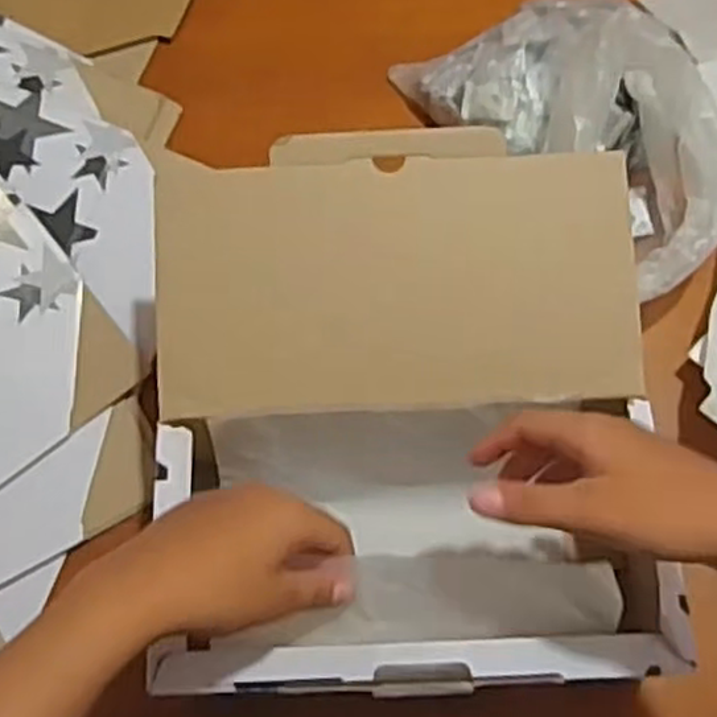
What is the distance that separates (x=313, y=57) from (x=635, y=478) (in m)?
0.503

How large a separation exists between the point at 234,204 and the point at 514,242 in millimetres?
165

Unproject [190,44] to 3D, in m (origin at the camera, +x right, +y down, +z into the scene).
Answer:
(-0.141, -0.263, 0.747)

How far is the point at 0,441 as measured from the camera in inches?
23.43

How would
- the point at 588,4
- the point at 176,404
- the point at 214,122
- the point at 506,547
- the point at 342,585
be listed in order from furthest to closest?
the point at 214,122
the point at 588,4
the point at 506,547
the point at 176,404
the point at 342,585

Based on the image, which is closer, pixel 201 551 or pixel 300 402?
pixel 201 551

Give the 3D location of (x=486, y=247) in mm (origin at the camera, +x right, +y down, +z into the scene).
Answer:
(74, -65, 527)

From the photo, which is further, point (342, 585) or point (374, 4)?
point (374, 4)

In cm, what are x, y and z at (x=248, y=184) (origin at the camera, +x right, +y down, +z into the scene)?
(-6.5, -10.3, 53.1)

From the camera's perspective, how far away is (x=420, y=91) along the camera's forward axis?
0.701 m

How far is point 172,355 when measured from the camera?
524 millimetres

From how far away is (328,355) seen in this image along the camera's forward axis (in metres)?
0.524

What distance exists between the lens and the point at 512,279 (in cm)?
52.6

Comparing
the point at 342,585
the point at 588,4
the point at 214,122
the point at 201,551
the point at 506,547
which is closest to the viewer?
the point at 201,551

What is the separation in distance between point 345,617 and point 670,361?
0.306 meters

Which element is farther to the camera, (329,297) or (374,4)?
(374,4)

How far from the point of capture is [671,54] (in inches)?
23.08

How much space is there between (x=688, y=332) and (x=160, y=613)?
16.79 inches

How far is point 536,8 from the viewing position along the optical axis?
26.41 inches

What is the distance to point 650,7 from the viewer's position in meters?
0.749

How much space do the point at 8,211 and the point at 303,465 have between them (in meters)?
0.273

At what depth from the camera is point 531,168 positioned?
528 millimetres

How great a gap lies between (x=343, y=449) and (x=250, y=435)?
0.190 ft
